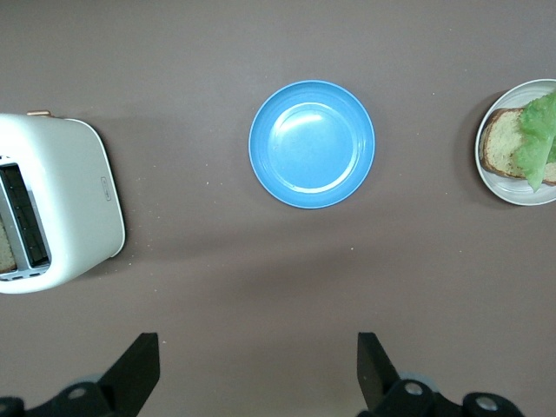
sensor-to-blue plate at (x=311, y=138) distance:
542 mm
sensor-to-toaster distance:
414 mm
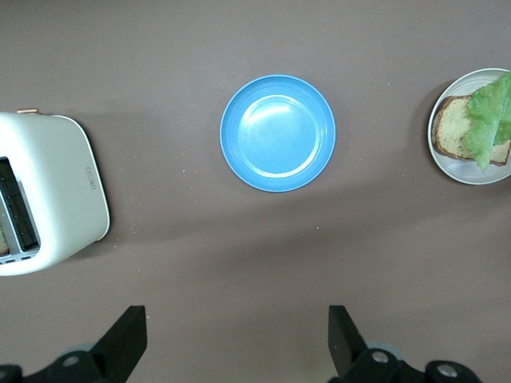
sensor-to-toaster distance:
422 mm
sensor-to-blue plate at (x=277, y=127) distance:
545 mm
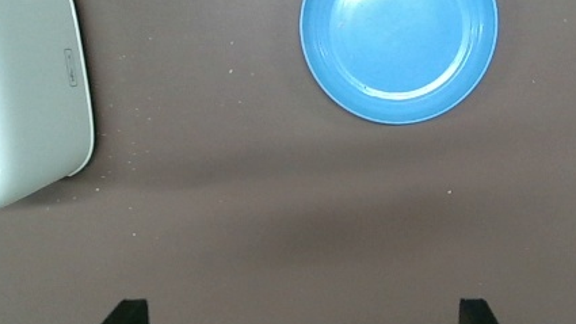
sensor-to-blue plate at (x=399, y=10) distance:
540 mm
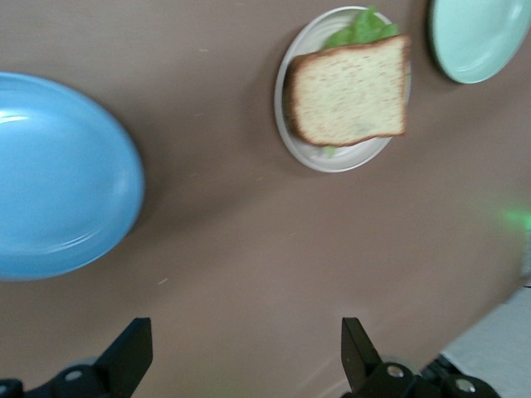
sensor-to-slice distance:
400 mm
